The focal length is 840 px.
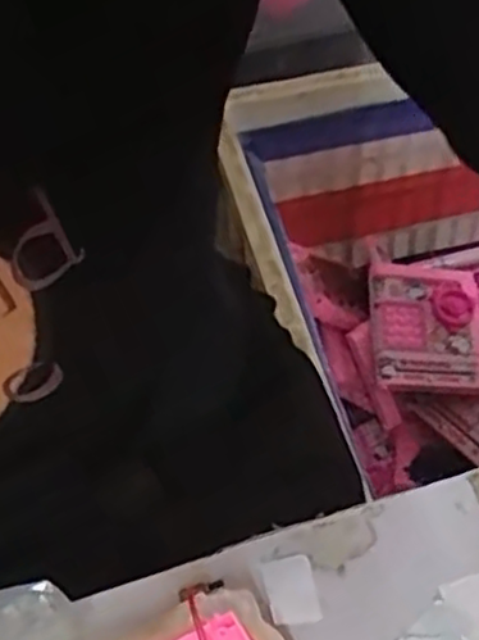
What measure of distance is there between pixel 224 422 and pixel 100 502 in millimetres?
75

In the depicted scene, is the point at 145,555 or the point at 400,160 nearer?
the point at 145,555

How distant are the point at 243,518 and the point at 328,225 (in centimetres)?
70.0

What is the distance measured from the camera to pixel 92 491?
1.396 feet

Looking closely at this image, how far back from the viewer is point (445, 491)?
361 millimetres

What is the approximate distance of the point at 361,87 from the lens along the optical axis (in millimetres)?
935

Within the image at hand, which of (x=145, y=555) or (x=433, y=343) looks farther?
(x=433, y=343)

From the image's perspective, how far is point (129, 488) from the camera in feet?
1.376

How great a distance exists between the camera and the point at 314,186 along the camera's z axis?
1.031 meters

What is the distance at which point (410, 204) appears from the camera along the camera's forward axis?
42.03 inches

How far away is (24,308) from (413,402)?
30.51 inches

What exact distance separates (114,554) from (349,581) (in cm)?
13.4

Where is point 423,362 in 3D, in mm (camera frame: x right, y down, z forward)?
(208, 47, 945)

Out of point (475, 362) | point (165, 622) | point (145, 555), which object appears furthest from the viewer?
point (475, 362)

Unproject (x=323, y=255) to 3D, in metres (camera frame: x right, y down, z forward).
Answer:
(0.113, -0.083, 1.142)

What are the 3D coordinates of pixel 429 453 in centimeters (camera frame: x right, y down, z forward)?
(22.1, 15.3, 95.8)

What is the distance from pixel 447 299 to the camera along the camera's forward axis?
97.6 centimetres

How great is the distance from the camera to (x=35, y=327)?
26.3cm

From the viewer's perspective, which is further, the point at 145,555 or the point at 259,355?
the point at 259,355

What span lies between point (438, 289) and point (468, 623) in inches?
27.30

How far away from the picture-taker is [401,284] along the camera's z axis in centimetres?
99.5

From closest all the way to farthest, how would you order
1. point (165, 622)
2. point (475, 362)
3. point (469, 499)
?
point (165, 622)
point (469, 499)
point (475, 362)

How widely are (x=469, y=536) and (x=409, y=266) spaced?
689mm
